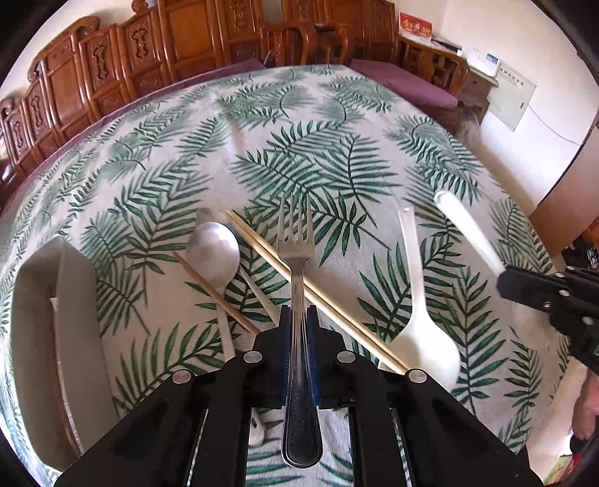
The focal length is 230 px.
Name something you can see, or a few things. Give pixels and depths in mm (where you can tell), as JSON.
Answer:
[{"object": "white plastic spoon", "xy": [423, 330], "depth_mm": 140}, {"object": "single chopstick", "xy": [213, 290], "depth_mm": 160}, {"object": "metal fork", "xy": [296, 240]}, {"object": "leaf-patterned tablecloth", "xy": [318, 124], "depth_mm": 275}, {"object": "metal spoon", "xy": [214, 251], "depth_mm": 167}, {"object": "grey tray", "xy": [41, 337]}]

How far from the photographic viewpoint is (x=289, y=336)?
9.8 cm

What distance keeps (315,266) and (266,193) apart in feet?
0.285

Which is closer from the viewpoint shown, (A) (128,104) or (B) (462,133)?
(A) (128,104)

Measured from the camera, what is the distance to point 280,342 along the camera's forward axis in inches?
3.62

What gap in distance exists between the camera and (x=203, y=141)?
0.847 feet

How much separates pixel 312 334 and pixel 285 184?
0.522ft

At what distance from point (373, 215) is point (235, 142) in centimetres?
18.6

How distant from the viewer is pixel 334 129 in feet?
0.891

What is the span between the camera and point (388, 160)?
0.797 ft

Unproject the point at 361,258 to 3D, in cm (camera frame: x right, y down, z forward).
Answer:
(4.9, 0.3, 17.9)

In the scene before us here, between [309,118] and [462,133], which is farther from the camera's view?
[462,133]

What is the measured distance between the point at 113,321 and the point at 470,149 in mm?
1875

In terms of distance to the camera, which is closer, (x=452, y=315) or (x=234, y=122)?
(x=452, y=315)

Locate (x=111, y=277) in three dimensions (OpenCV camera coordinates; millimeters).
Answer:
(-177, 21, 163)

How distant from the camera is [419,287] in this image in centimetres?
16.5

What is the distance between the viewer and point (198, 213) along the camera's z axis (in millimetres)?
194

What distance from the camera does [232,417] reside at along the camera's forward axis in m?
0.052
